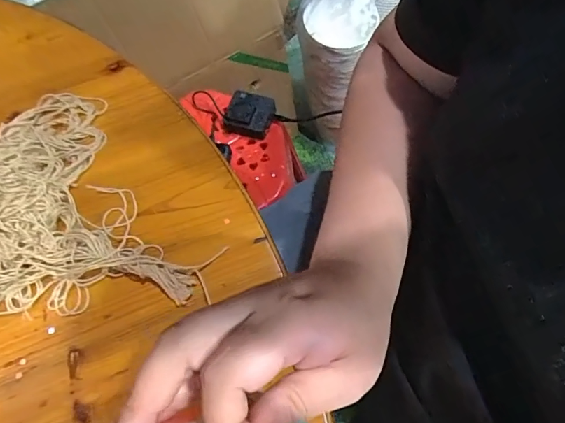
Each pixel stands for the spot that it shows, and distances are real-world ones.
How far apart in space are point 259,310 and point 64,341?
247mm

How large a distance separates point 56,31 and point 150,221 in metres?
0.276

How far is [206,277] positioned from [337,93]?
28.09 inches

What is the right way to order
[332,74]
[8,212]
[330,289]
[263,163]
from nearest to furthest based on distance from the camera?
[330,289]
[8,212]
[263,163]
[332,74]

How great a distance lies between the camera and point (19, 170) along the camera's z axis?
0.409 metres

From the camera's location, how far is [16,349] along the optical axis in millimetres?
376

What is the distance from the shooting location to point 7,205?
39.9cm

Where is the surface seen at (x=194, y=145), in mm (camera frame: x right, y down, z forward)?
(-88, -67, 430)

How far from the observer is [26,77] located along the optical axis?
0.487m

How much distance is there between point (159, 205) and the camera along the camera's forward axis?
0.415 m

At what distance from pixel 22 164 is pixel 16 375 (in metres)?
0.187

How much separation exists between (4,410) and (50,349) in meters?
0.053

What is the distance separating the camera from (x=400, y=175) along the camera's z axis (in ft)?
1.049

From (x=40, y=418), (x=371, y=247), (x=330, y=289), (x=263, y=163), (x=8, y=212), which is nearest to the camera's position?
(x=330, y=289)

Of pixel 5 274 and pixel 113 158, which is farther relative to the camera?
pixel 113 158

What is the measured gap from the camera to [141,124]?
45.7 cm

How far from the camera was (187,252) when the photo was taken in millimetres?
395

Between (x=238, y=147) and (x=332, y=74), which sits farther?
(x=332, y=74)

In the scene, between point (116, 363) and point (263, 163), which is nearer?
point (116, 363)

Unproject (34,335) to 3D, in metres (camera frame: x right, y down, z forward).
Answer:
(-0.213, 0.107, 0.380)

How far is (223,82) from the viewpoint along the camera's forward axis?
93.2 cm

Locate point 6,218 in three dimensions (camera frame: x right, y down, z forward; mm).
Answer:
(-247, 6, 396)

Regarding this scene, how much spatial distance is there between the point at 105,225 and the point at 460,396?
33.6 cm
